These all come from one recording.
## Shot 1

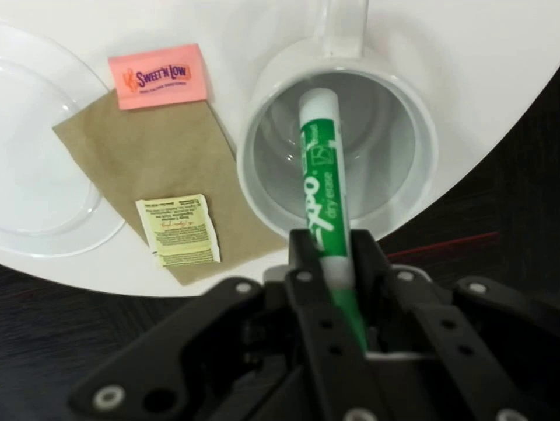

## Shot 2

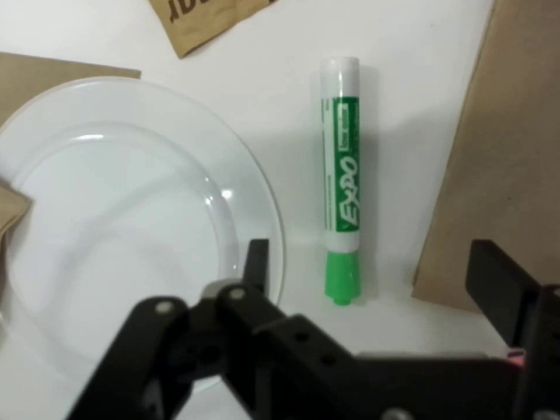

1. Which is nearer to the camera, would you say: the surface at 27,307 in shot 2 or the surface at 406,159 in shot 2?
the surface at 406,159 in shot 2
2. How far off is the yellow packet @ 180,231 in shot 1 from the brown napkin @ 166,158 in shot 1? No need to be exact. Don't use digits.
six centimetres
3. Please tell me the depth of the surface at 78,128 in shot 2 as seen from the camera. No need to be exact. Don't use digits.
twenty-three centimetres
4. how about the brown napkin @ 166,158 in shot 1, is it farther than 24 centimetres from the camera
yes
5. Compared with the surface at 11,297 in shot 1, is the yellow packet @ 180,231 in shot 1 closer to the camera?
yes
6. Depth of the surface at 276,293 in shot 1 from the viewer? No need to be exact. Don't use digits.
thirteen centimetres
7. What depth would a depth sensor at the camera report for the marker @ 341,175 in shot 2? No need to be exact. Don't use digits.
twenty centimetres
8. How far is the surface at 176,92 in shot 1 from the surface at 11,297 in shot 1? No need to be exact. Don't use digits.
one hundred thirty-five centimetres
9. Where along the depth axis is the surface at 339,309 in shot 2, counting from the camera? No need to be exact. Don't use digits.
twenty-three centimetres
